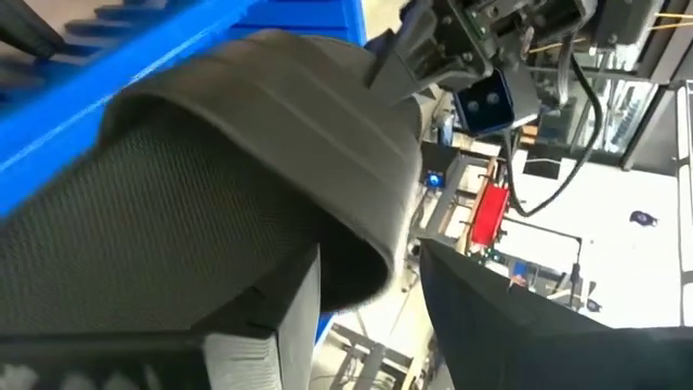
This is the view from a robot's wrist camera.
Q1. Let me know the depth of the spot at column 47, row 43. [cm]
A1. 24.2 cm

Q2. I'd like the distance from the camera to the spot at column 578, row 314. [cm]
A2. 6.2 cm

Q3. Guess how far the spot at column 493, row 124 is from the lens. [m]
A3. 0.259 m

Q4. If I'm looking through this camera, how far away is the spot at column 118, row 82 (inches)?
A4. 7.5 in

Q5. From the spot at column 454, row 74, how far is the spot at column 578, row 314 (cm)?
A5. 17.8 cm

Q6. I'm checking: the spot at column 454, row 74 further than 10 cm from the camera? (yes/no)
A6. yes

